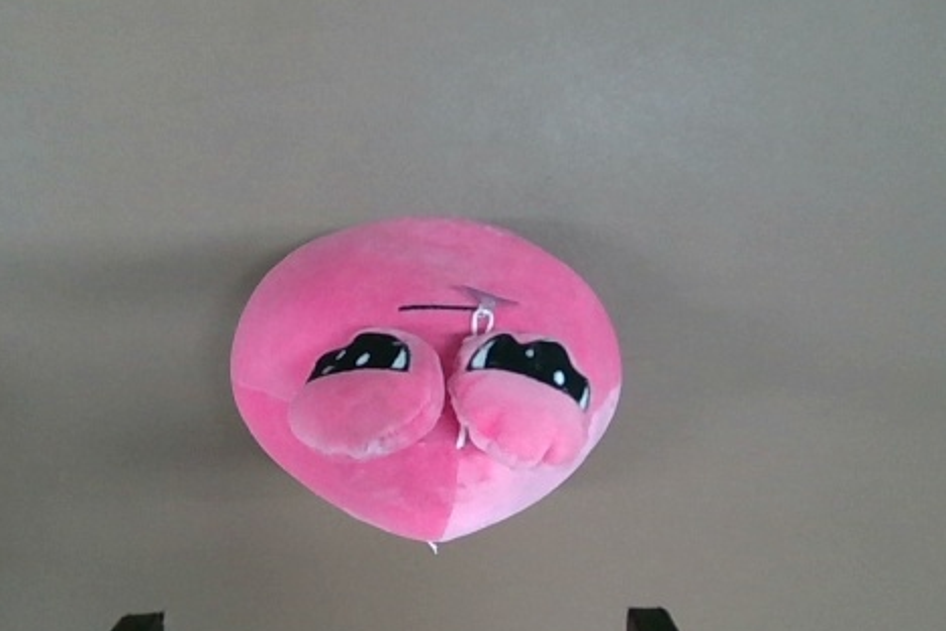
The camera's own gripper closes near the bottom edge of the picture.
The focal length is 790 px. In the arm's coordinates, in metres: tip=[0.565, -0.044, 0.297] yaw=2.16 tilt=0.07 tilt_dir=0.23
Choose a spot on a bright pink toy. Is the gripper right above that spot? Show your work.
Bright pink toy: pixel (425, 365)
Where the gripper would land: (424, 442)
Offset right in the picture: about 0.000 m
Offset up in the picture: about 0.025 m
Picture right, in the arm's axes = (cos(yaw), sin(yaw)) = (cos(2.16), sin(2.16)) = (-0.556, 0.831)
Picture up, in the arm's axes = (-sin(yaw), cos(yaw)) = (-0.831, -0.556)
Move = offset right * picture right + offset up * picture up = 0.000 * (-0.556, 0.831) + 0.025 * (-0.831, -0.556) = (-0.021, -0.014) m
Goal = tip + move = (0.565, -0.044) + (-0.021, -0.014) = (0.544, -0.058) m
Length of the move = sqrt((-0.021)^2 + (-0.014)^2) = 0.025 m
Lined up (within 0.02 m)? 0.025 >= 0.02, so no
